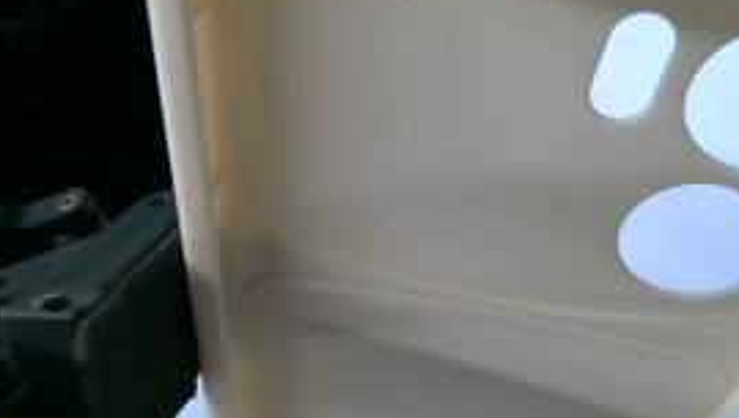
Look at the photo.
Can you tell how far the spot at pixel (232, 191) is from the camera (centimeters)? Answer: Approx. 7.9 centimeters.
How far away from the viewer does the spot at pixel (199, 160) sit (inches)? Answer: Approx. 2.7 inches.
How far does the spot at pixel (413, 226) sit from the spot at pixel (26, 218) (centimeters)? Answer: Approx. 13.0 centimeters.
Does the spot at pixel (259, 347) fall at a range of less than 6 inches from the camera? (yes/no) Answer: Yes.
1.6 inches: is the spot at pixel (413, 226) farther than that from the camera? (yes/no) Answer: Yes.
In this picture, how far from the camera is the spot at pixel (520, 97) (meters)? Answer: Approx. 0.064 meters.
